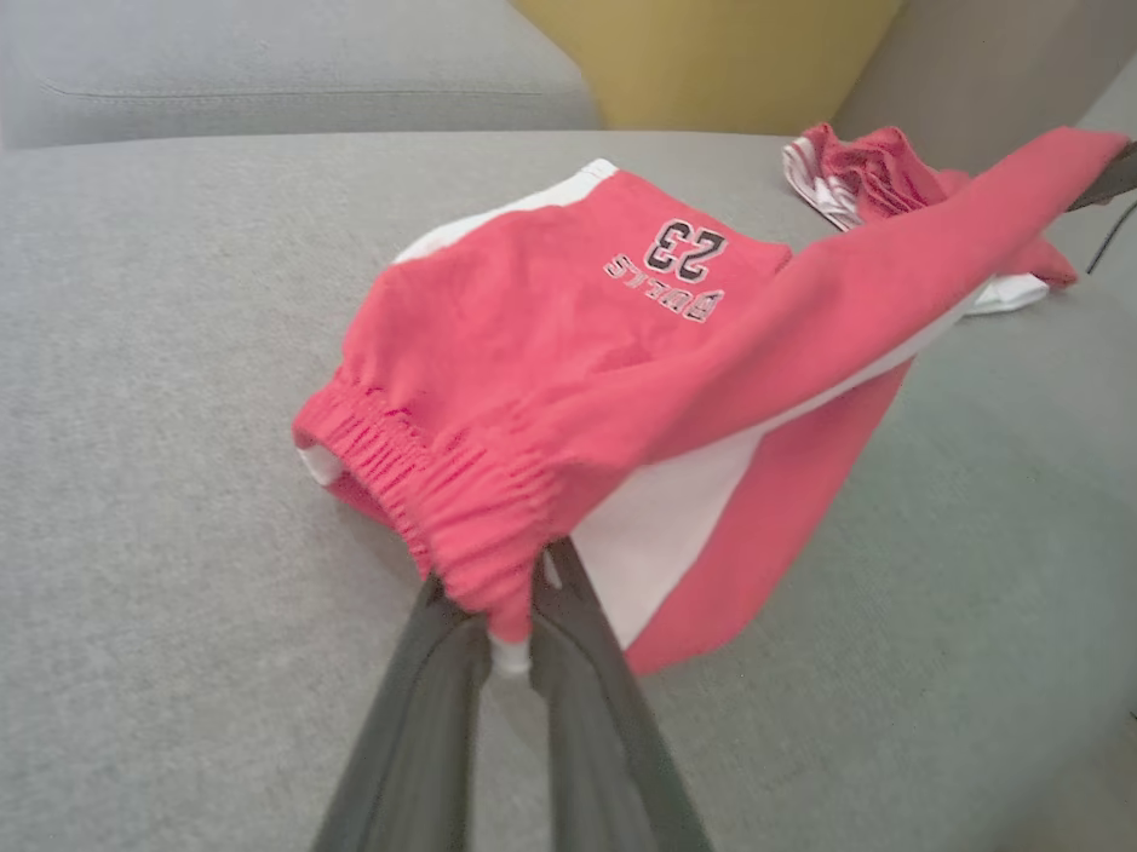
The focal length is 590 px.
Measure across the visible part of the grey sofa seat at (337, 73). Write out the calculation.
Real span ≈ 53.1 cm
Opposite edges: (1, 73), (578, 73)
Span in the image = 578 − 1 = 577 px
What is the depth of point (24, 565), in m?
0.172
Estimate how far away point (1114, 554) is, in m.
0.295
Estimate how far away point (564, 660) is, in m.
0.072
